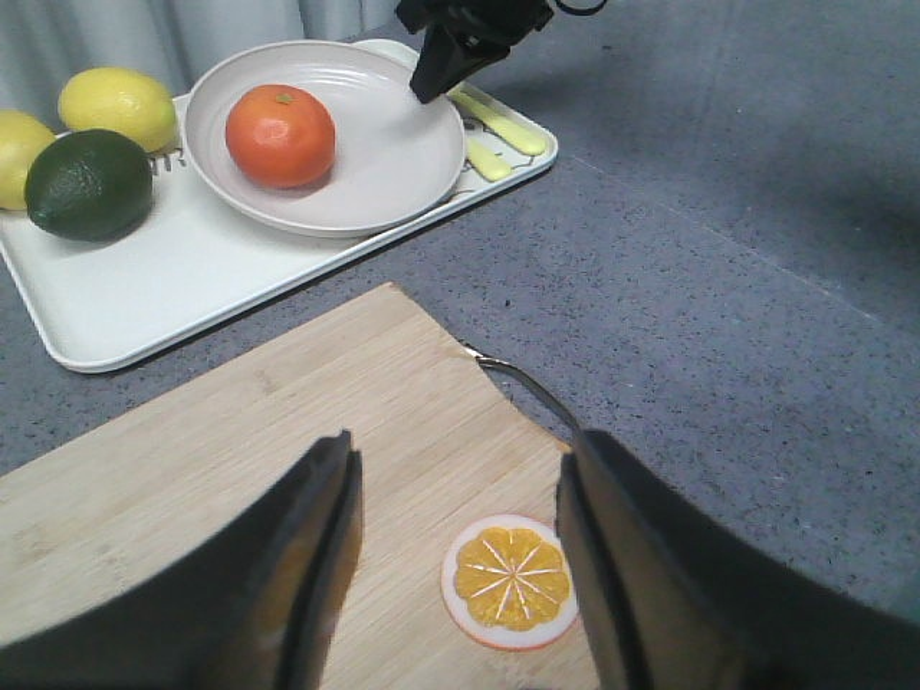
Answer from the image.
Which side of the frame, right or left, holds the tray at (107, 305)? Answer in JSON.

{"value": "left"}

Should a planner that only sees the right half of the picture be able to grasp the tray at (107, 305)? Answer in JSON.

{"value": "no"}

